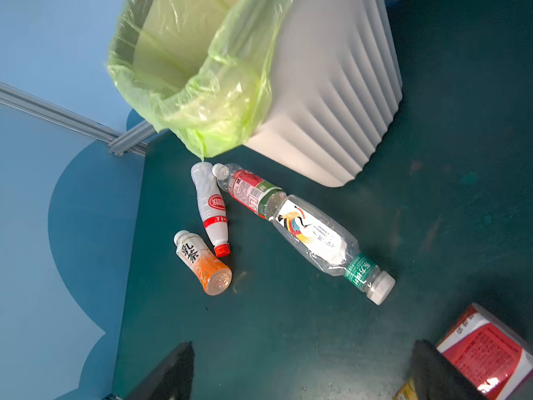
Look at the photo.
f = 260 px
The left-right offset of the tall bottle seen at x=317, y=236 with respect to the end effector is 0.03 meters right.
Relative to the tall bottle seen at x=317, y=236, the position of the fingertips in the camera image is lower.
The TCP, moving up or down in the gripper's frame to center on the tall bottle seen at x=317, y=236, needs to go 0.12 meters down.
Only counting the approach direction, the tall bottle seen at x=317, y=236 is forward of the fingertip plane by 0.26 meters.
